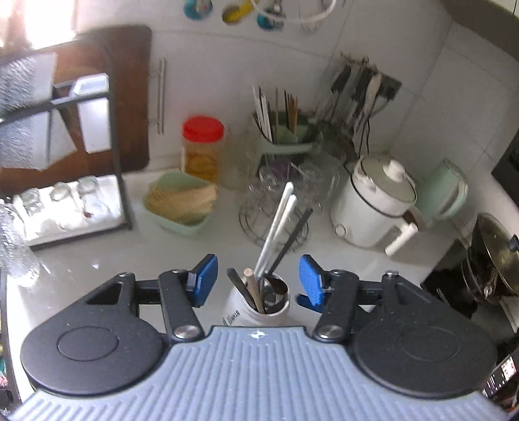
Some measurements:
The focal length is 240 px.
Seen from the reverse side of a transparent slide of this photo, which side of the jar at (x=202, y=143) is the white handle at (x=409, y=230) on: right or left?
a) right
b) left
b)

If the image is revealed gradually from the bottom up, which of the jar or the white handle appears last?
a) the jar
b) the white handle
a)

Measuring each object's horizontal distance from the right edge of the image, which is farther, the white handle or the jar?
a) the white handle
b) the jar
b)

